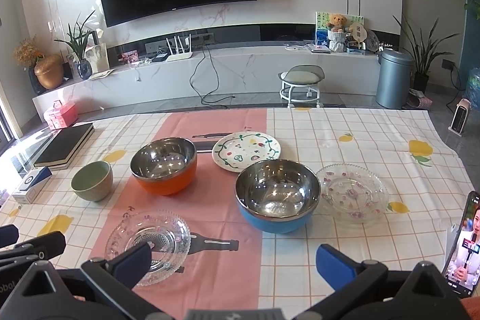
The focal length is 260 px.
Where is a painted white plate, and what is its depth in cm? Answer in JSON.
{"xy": [237, 151], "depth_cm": 56.0}
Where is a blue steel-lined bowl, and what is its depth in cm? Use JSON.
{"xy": [276, 192], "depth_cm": 40.3}
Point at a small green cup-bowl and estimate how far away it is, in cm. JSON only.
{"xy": [97, 172], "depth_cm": 51.1}
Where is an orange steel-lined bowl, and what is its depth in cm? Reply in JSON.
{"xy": [163, 166], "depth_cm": 48.6}
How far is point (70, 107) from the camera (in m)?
1.84
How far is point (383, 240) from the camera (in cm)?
35.8
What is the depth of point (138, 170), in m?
0.47
